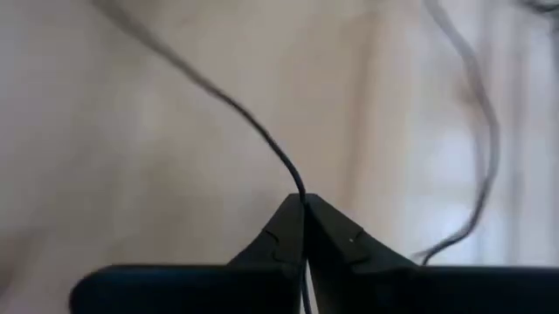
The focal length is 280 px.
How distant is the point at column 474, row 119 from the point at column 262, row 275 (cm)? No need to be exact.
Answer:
around 22cm
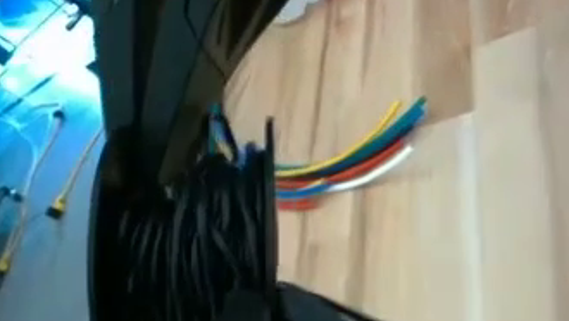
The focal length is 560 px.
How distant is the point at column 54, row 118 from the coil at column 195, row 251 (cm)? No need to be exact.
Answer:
around 361cm
